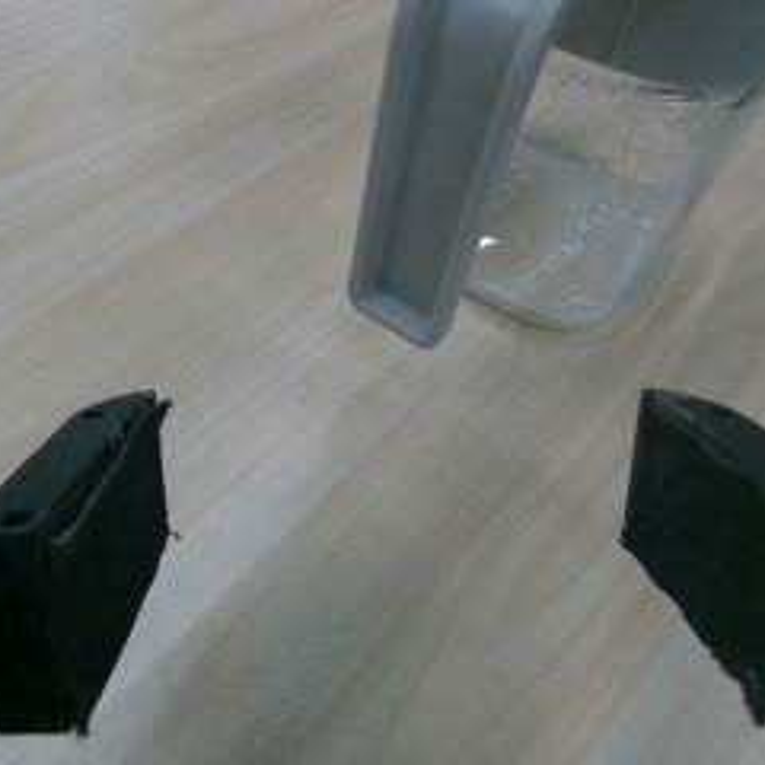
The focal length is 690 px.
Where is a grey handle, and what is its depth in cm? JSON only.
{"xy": [470, 52], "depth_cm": 10.0}
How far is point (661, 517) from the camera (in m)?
0.089
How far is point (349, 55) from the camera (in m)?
0.235
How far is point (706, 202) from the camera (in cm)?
20.4
